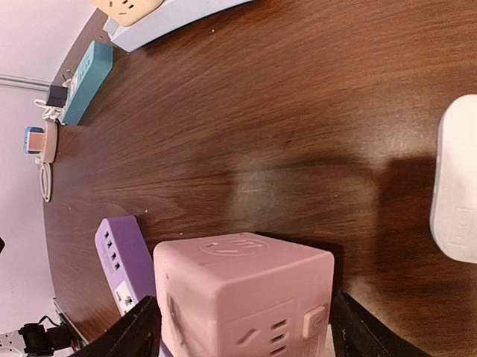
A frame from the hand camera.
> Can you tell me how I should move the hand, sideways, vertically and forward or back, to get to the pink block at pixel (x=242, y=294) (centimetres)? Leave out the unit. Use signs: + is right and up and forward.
[-0.1, 2.4, -1.0]
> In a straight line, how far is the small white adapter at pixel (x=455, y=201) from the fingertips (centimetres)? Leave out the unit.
9.3
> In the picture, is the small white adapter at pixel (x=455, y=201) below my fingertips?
no
